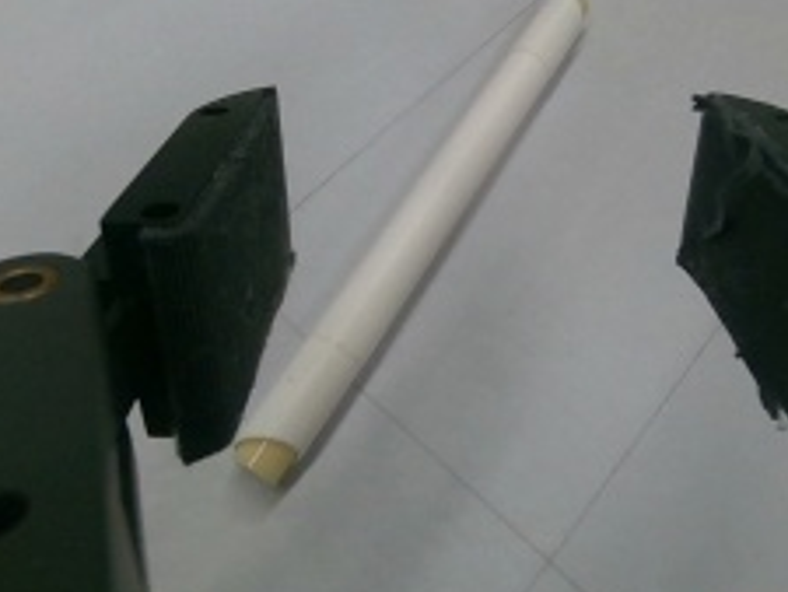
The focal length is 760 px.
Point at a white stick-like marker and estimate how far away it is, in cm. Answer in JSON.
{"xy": [292, 418], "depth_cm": 14.6}
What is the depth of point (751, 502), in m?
0.156
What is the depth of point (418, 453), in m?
0.156
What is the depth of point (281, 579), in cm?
14.3
